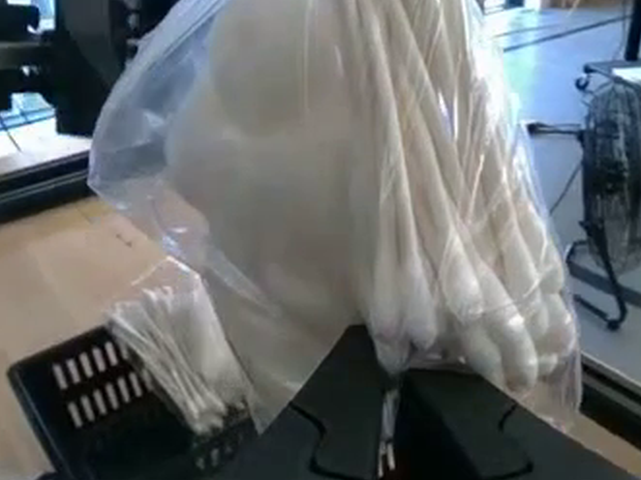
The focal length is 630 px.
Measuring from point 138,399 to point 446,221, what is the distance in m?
0.292

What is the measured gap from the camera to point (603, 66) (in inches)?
133.06

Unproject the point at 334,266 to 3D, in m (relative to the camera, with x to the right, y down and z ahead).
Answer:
(0.002, 0.004, 0.104)

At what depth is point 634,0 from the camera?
328.7cm

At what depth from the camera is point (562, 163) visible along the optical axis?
2543mm

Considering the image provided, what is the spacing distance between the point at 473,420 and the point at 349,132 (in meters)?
0.047

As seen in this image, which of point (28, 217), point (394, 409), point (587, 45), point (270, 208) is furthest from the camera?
point (587, 45)

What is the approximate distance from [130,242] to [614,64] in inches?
135.28

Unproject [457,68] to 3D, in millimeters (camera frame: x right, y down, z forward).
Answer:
(21, -26, 96)

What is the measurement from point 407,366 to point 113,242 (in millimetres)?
474

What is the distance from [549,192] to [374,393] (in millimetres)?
2411

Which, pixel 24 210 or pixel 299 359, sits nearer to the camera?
pixel 299 359

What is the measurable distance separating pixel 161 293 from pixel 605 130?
65.06 inches

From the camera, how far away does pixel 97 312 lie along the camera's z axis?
0.436 meters

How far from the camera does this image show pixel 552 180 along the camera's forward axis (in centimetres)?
240.7

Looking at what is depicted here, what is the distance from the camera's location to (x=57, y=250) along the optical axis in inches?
20.35

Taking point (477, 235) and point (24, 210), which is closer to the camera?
point (477, 235)

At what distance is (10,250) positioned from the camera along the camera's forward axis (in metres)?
0.522

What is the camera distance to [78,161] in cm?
64.1

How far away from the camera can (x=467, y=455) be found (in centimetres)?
6.2

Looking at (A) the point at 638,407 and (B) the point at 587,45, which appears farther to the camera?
(B) the point at 587,45

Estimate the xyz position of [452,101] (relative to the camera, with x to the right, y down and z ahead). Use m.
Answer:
(0.020, -0.021, 0.096)

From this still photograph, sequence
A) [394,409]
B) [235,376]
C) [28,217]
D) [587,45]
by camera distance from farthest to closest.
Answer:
1. [587,45]
2. [28,217]
3. [235,376]
4. [394,409]
